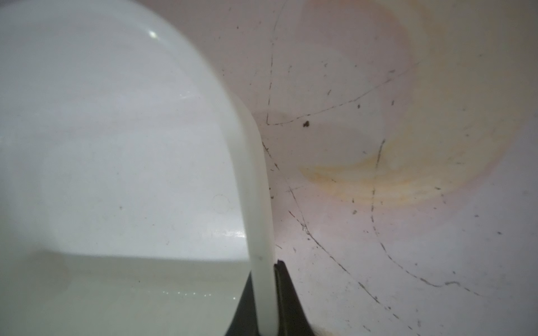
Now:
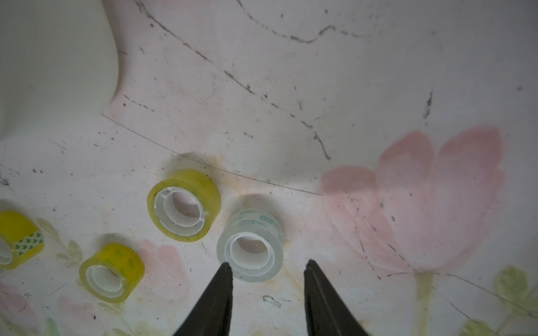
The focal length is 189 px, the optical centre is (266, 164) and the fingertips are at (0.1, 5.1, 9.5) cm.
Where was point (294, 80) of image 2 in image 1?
[417, 305]
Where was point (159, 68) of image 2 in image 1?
[304, 264]
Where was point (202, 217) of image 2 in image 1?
out of view
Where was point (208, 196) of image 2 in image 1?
out of view
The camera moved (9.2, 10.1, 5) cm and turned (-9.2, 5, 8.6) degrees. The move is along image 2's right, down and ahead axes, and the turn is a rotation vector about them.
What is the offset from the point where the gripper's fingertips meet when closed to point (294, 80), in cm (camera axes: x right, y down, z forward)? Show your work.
Same point in image 1: (417, 305)
Lens distortion: small, but non-square pixels can throw off triangulation
Depth ≈ 10.8 cm
Right of the camera ≈ 1.6 cm
Down from the camera ≈ -4.5 cm
Offset = (right, down, depth) - fingertips = (1.6, -4.5, 10.8) - (0.1, 5.1, 9.5) = (1.5, -9.6, 1.3) cm
Would closing now pinch that exact spot? no
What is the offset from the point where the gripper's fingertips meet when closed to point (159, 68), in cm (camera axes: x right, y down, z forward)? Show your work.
Same point in image 1: (304, 264)
Lens distortion: small, but non-square pixels can throw off triangulation
Depth ≈ 11.6 cm
Right of the camera ≈ -6.6 cm
Down from the camera ≈ -5.5 cm
Offset = (right, down, depth) - fingertips = (-6.6, -5.5, 11.6) - (0.1, 5.1, 9.5) = (-6.7, -10.6, 2.1) cm
Would closing now pinch that exact spot? no
